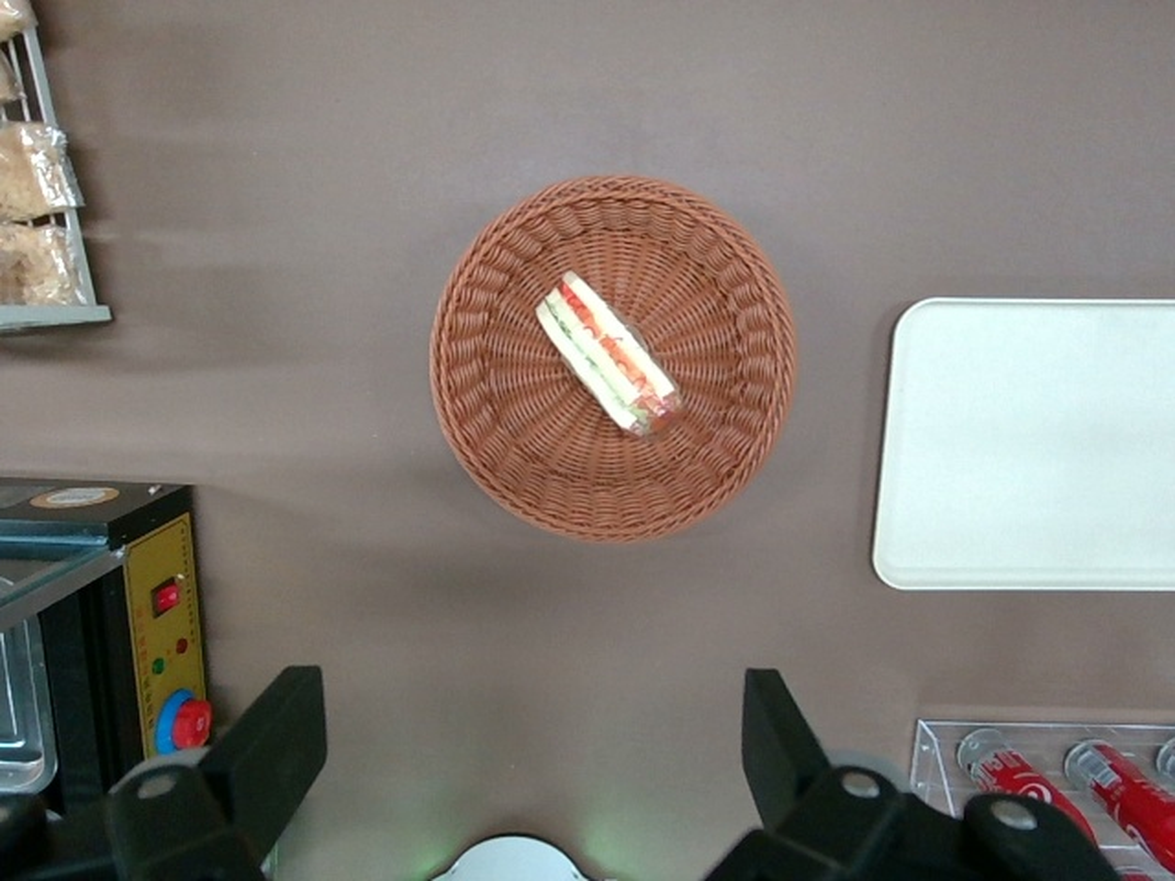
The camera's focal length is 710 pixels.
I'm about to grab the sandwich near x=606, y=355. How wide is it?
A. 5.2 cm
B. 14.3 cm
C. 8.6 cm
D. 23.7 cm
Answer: A
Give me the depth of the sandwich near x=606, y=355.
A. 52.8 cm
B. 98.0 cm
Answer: A
